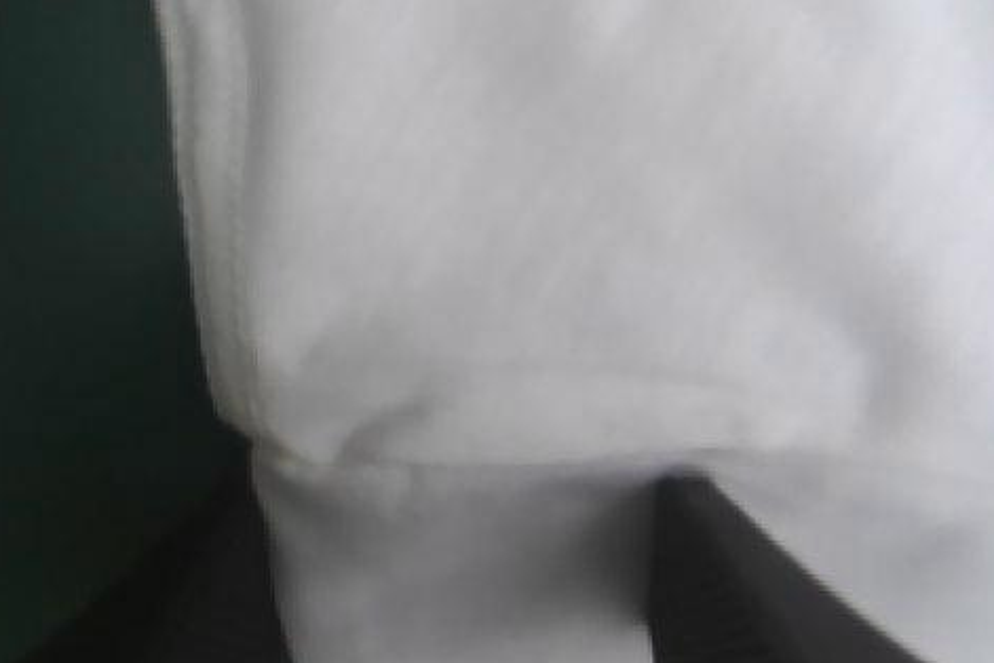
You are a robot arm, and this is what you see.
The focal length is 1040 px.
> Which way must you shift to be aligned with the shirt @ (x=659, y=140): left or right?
Going by the photo, right.
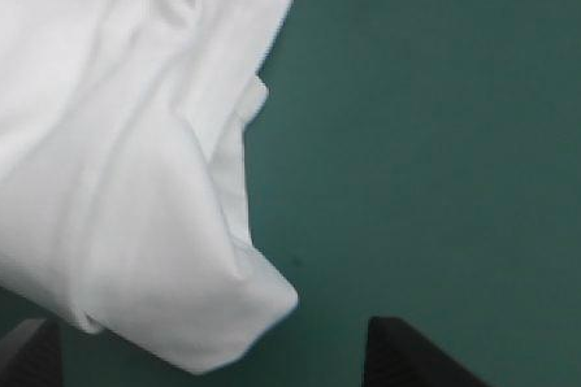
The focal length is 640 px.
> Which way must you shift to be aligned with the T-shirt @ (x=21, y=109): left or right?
Going by the photo, left.
